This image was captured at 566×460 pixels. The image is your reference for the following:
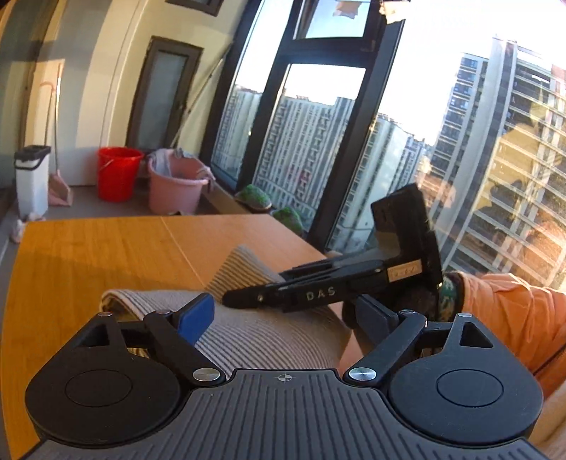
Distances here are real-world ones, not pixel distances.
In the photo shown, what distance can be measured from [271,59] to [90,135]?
1340 millimetres

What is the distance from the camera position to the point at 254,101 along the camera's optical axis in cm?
161.8

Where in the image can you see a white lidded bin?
(32, 180)

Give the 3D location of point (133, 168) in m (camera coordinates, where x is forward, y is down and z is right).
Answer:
(1.456, -0.411, -0.947)

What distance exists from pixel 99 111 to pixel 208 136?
2.960 ft

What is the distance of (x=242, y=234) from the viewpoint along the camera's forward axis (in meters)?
0.465

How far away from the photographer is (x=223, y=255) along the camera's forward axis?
38.6 centimetres

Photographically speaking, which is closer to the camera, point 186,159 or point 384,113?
point 384,113

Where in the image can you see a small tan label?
[405, 271]

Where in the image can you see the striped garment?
(261, 335)

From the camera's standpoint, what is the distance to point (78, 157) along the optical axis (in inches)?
54.55

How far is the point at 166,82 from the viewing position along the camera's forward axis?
5.191 feet

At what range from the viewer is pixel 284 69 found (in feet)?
4.342

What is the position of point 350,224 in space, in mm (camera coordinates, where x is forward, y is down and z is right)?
(1100, -39, 288)

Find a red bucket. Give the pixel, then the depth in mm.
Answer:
(118, 173), 1383 mm

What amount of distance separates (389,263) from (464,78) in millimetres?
961

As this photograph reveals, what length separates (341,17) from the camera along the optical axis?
3.014ft

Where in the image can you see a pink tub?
(176,187)

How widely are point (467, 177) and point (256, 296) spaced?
0.898m

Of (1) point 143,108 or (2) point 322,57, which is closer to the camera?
(2) point 322,57

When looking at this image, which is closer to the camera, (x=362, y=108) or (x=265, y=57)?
(x=362, y=108)

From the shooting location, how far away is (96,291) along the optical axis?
0.230 metres
